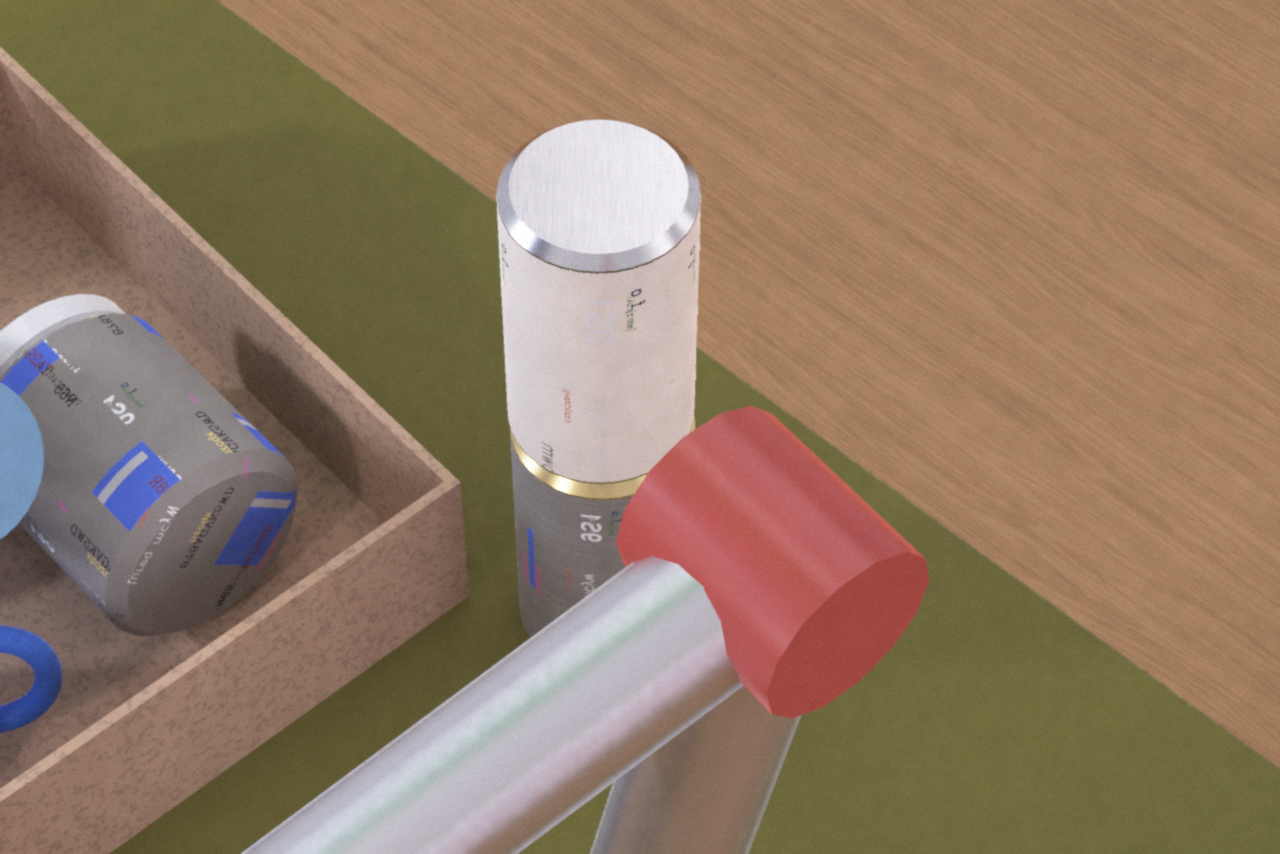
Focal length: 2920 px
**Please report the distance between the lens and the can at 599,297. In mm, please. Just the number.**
934

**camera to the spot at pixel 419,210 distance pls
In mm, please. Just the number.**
1259

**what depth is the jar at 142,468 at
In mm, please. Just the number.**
1062

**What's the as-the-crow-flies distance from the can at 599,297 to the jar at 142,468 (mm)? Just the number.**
219

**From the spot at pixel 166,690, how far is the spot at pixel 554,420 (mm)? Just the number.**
170

